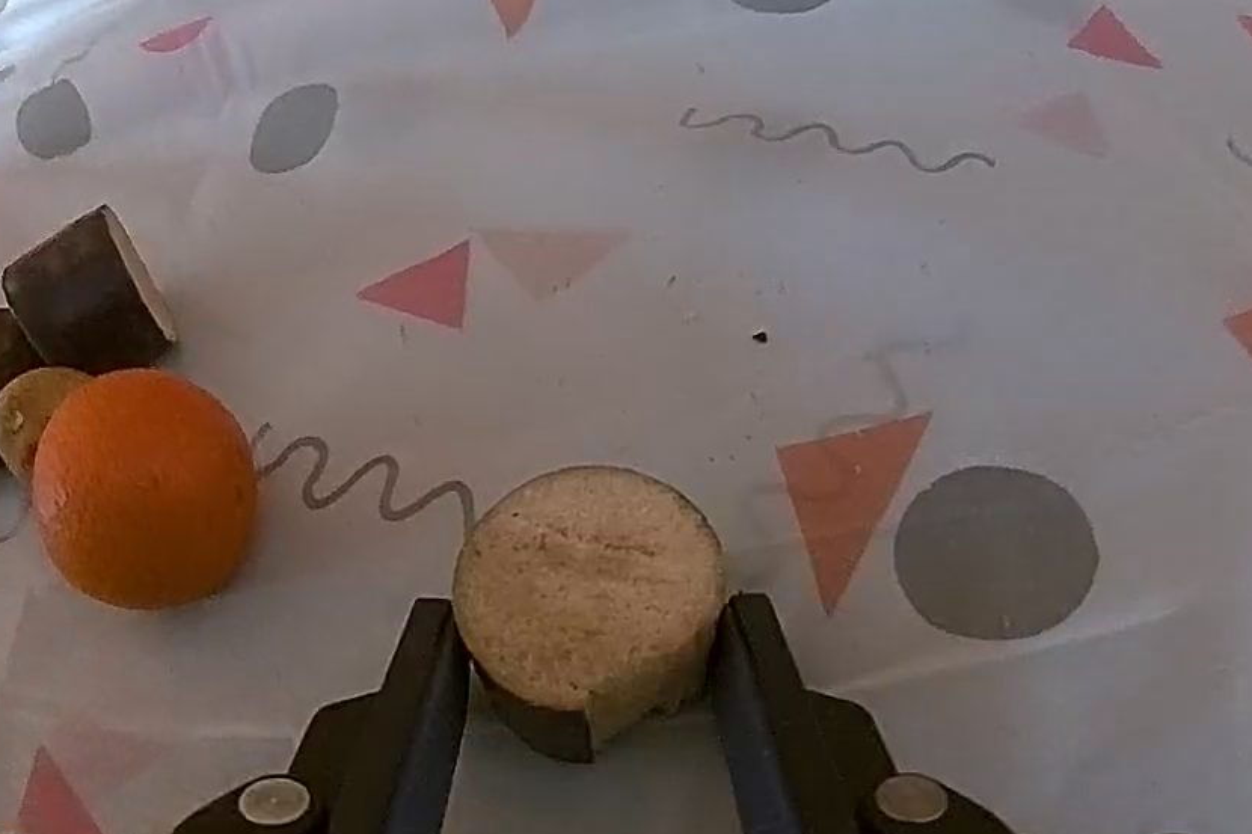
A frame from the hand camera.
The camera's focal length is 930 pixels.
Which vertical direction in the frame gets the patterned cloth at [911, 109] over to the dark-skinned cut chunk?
down
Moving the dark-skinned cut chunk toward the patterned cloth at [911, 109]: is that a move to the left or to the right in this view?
right
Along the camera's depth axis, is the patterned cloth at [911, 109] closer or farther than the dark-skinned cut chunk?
farther
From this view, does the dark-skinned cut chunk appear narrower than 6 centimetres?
yes
